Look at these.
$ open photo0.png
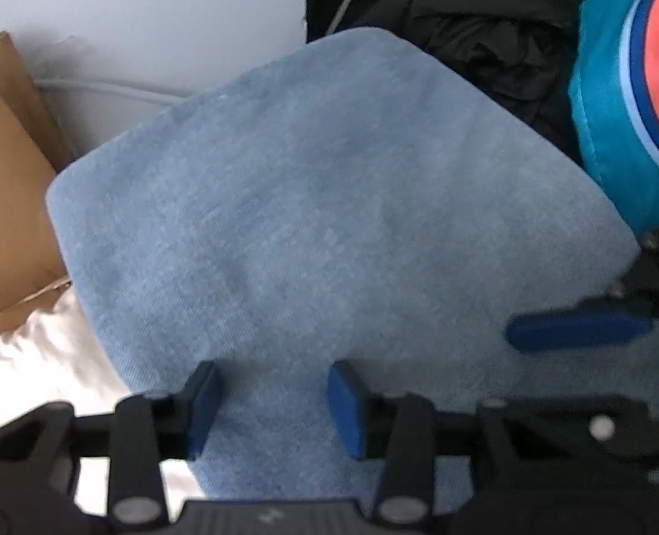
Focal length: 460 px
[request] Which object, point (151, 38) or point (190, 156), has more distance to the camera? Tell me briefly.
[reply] Point (151, 38) is the farther one.
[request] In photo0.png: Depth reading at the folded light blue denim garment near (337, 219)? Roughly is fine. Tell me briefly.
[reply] Its depth is about 18 centimeters.
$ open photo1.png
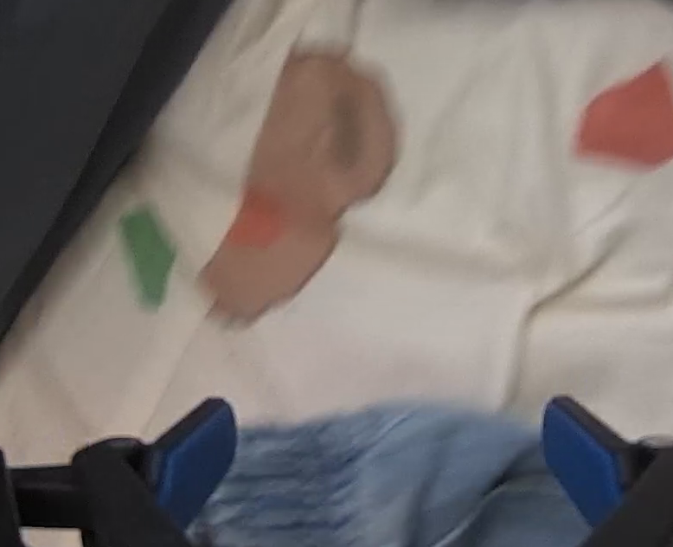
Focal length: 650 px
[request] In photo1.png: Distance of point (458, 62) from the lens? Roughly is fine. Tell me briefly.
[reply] Around 31 centimeters.
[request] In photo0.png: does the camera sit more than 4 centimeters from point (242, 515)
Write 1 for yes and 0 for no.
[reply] 1
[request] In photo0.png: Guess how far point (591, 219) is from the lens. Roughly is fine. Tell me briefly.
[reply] It's roughly 21 centimeters from the lens.
